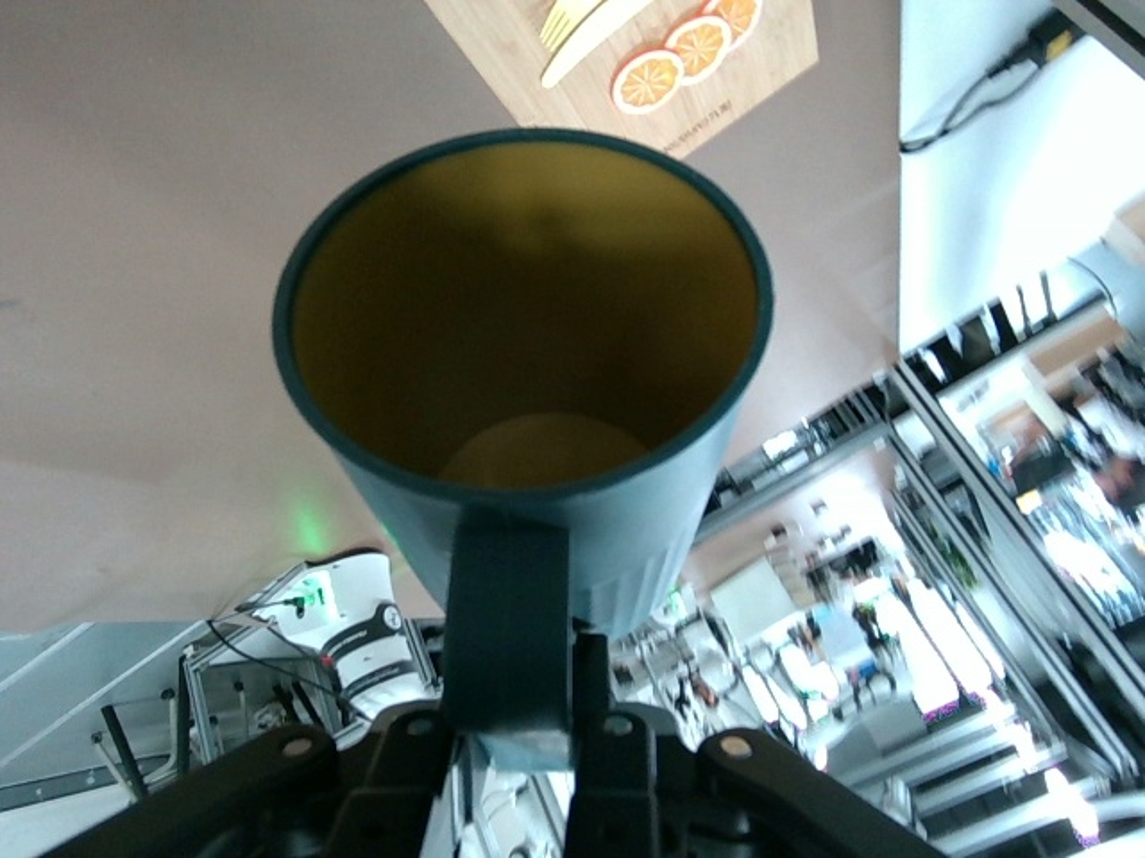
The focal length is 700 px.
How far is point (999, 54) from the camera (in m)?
0.732
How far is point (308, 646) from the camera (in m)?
1.087
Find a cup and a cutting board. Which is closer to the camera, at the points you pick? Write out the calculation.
Cup: pixel (523, 320), depth ≈ 15.7 cm
Cutting board: pixel (494, 31), depth ≈ 45.0 cm
Compare the depths: 15.7 < 45.0
Closer to the camera: cup
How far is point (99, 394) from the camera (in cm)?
58.8
